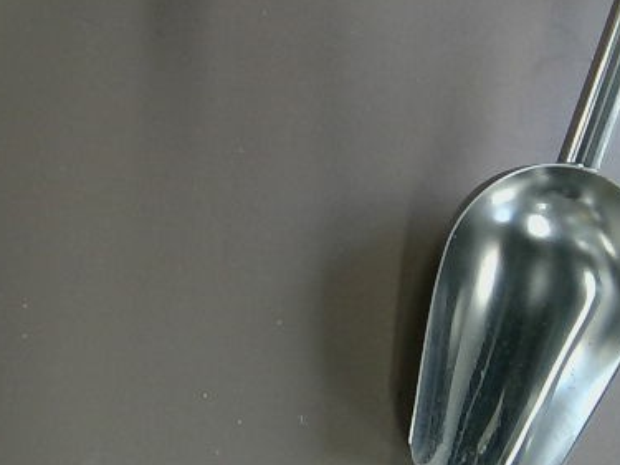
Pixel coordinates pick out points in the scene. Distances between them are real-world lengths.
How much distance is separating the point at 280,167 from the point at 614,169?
169 mm

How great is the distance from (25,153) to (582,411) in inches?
10.34

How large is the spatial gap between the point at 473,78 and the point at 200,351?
18.0 cm

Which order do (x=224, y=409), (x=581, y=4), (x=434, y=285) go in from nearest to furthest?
(x=224, y=409)
(x=434, y=285)
(x=581, y=4)

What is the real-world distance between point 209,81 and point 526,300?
0.17 meters

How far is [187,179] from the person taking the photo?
331mm

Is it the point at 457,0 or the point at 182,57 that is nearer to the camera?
the point at 182,57

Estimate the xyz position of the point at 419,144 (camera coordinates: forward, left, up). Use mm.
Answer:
(357, -51, 41)

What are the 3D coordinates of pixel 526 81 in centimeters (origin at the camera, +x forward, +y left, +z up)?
(37.2, -10.6, 7.3)

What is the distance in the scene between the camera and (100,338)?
0.32 meters

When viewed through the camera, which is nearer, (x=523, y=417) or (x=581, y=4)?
(x=523, y=417)

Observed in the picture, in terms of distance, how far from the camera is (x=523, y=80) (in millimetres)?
371

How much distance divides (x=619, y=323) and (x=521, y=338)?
4.2 centimetres

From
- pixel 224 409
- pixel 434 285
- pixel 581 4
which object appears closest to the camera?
pixel 224 409

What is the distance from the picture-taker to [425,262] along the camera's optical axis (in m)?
0.35

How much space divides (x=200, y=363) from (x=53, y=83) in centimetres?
13.4

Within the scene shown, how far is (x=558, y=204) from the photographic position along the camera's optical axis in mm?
329

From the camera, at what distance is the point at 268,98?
341 mm

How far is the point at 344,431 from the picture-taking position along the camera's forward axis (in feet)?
1.12

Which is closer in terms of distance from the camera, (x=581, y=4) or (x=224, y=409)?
(x=224, y=409)

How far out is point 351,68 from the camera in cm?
35.1

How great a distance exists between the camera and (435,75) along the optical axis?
14.20 inches

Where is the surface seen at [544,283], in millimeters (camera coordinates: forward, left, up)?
(332, -101, -22)
